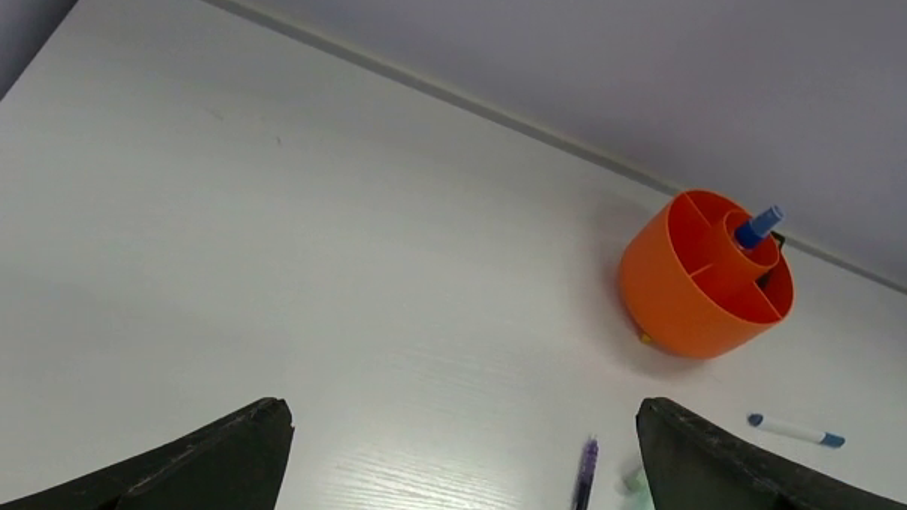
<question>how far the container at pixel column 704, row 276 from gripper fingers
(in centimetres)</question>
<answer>approx 42.9 centimetres</answer>
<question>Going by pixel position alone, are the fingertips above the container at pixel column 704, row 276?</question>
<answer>No.</answer>
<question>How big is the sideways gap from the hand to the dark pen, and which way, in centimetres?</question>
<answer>7.7 centimetres to the right, roughly.</answer>
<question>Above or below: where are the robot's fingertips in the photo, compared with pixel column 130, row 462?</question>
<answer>In the photo, the robot's fingertips are above pixel column 130, row 462.</answer>
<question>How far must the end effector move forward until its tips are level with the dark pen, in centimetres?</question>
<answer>Around 10.5 centimetres to go.</answer>
